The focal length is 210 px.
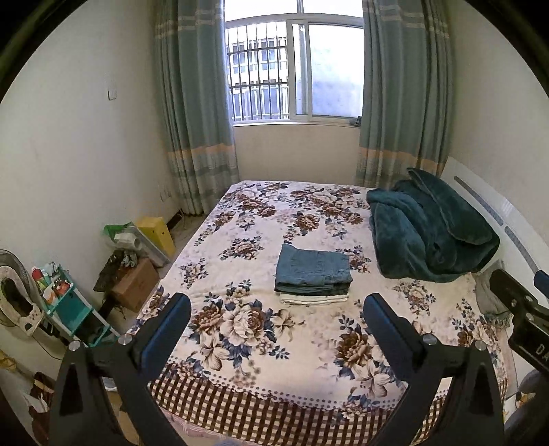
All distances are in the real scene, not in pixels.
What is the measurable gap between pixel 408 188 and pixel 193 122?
193.1cm

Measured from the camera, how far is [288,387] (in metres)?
0.512

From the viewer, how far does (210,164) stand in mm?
1860

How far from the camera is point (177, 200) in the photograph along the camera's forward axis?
7.228 feet

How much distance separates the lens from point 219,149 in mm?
1836

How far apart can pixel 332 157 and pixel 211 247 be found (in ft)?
4.358

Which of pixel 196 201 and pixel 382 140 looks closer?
pixel 382 140

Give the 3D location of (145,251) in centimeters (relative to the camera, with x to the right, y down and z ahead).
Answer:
(-101.1, 16.7, 134.9)

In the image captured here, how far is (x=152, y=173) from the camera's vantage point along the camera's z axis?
5.827ft

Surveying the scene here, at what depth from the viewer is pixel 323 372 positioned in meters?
0.553

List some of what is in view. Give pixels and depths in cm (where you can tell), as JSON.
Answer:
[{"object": "teal shelf", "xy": [72, 309]}, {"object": "folded pale garment", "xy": [314, 300], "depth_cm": 77.1}, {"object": "floral bed", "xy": [240, 343], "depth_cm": 64.7}]

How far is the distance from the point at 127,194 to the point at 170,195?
23.94 inches

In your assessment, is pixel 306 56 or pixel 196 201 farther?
pixel 196 201

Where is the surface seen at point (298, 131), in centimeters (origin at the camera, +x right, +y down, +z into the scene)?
(19.4, -88.2, 168.6)

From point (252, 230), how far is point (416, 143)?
1.570 m

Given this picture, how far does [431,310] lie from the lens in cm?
68.4

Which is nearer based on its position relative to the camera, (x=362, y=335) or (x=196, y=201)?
(x=362, y=335)

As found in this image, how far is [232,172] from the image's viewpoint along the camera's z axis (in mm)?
1930
